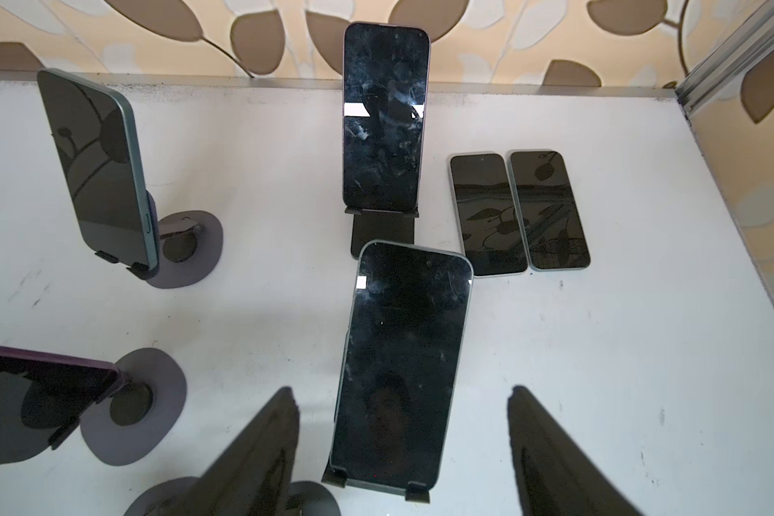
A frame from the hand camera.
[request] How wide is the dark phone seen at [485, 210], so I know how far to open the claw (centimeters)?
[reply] 7.0 centimeters or so.
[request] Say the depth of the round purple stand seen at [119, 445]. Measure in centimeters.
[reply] The round purple stand seen at [119, 445] sits about 27.7 centimeters away.
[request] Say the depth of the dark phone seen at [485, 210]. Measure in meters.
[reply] The camera is 0.382 meters from the dark phone seen at [485, 210].
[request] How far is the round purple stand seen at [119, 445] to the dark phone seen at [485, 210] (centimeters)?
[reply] Approximately 40.7 centimeters.
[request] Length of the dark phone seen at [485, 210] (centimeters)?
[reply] About 14.4 centimeters.
